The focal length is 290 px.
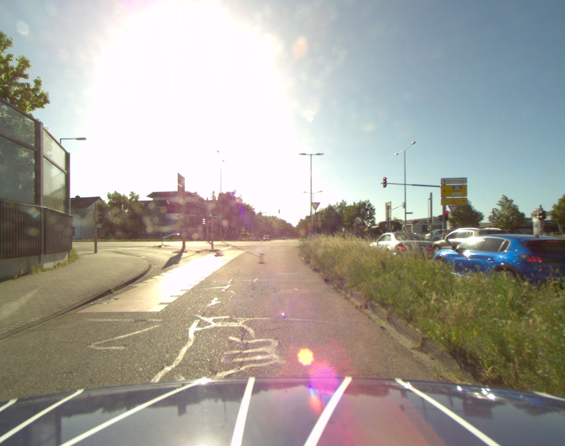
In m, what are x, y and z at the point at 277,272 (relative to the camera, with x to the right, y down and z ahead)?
(-0.24, 2.03, 11.43)

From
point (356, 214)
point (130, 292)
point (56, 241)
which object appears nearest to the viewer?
point (130, 292)

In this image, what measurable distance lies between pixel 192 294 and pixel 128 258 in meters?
10.8

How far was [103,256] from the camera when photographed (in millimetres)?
17332

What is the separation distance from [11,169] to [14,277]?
136 inches

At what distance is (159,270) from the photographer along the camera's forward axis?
12.2 meters

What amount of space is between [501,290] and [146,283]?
9290 millimetres

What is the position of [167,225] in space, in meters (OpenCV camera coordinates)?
(-26.29, 0.73, 62.32)

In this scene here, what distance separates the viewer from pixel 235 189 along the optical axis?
72.2 m

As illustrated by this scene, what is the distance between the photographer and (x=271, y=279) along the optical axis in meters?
9.97

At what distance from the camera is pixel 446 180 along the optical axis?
2550 cm

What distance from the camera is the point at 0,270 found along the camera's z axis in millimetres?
7628

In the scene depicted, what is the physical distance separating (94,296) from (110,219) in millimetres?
56595

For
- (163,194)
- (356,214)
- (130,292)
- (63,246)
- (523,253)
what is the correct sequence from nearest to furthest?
(523,253)
(130,292)
(63,246)
(163,194)
(356,214)

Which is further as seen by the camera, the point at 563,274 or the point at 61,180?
the point at 61,180

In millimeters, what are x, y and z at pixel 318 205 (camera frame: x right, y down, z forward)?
(2947, -1433, 24976)

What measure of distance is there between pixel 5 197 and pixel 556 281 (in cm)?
1447

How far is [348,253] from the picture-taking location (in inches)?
434

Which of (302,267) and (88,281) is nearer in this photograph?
(88,281)

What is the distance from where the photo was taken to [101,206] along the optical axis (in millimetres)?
55794

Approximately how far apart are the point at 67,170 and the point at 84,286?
26.9ft

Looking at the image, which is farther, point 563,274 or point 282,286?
point 282,286

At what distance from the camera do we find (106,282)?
28.6ft
